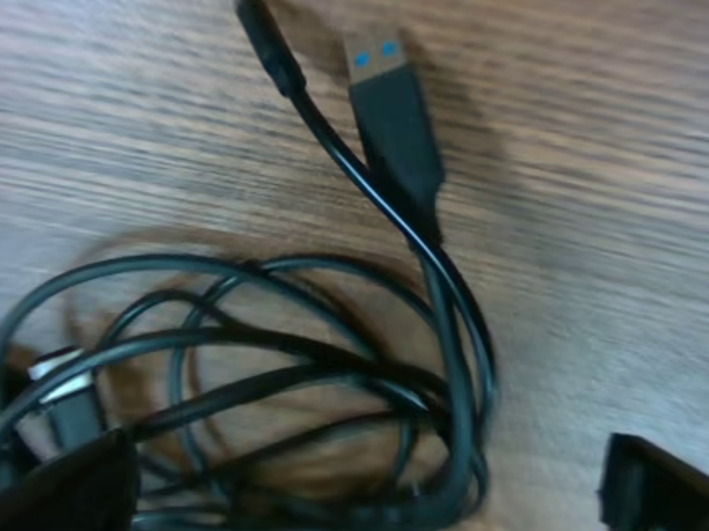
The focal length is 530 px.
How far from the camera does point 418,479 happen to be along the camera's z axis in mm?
171

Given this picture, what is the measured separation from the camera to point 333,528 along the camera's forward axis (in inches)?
6.74

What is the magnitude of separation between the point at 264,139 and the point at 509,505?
141 mm

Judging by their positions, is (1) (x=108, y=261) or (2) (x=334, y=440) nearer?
(1) (x=108, y=261)

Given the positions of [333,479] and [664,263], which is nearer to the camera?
[664,263]

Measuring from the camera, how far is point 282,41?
115mm

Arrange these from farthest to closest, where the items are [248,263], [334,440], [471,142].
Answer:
[334,440] → [248,263] → [471,142]

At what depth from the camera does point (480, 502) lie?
6.80 inches

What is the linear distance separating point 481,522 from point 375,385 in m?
0.071

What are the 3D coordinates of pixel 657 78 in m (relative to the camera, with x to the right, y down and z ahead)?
(0.066, -0.041, 0.112)

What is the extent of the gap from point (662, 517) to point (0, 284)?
17.1cm

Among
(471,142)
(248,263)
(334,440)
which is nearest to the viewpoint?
(471,142)

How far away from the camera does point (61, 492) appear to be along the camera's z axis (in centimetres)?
7.3

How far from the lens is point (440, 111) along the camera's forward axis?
0.120 meters

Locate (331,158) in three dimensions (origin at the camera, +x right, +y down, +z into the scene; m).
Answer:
(-0.005, -0.026, 0.128)

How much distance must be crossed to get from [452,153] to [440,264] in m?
0.028

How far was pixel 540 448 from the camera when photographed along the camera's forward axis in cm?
16.2

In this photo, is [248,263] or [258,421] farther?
[258,421]

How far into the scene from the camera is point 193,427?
0.171 meters

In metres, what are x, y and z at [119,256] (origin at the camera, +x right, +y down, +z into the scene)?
(-0.064, -0.002, 0.147)

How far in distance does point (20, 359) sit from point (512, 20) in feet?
0.555

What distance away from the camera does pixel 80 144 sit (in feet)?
0.438

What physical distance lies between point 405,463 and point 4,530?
0.122 m
